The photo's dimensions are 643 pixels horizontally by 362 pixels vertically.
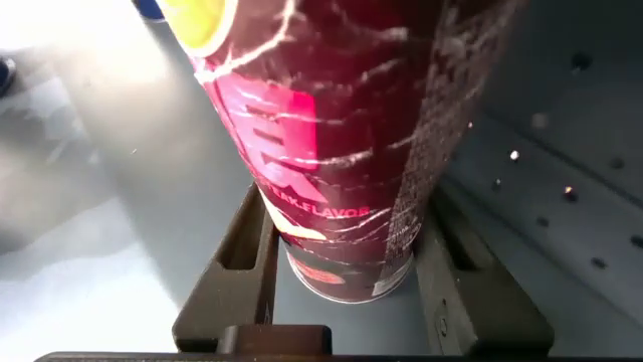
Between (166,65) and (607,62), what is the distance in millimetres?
283

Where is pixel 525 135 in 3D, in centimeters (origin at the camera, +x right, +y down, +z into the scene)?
(7.9, -1.7, 12.5)

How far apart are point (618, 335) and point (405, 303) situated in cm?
8.7

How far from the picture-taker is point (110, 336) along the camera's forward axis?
0.17 metres

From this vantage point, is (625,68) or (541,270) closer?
(625,68)

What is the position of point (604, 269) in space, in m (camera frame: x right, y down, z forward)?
(0.118, 0.037, 0.134)

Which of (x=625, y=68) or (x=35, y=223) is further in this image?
(x=35, y=223)

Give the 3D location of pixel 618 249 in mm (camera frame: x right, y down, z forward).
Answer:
(113, 26, 123)

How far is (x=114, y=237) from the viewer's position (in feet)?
0.64

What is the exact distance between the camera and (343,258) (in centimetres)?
9.0

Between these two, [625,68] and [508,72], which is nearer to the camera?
[625,68]

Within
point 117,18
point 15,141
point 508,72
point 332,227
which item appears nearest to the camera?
point 332,227

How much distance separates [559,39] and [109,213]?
239 mm

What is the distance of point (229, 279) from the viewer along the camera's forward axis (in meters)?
0.08

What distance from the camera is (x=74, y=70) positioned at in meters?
0.29

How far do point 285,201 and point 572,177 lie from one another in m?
0.11

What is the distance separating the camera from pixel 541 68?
105 mm

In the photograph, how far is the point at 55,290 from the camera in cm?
18.5

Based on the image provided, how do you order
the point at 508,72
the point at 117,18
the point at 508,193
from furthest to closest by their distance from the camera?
the point at 117,18 → the point at 508,193 → the point at 508,72

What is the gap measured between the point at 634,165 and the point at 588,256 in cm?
5.5

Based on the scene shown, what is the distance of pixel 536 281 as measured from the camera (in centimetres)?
15.2

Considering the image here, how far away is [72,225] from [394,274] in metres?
0.20

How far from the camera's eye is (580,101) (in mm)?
101
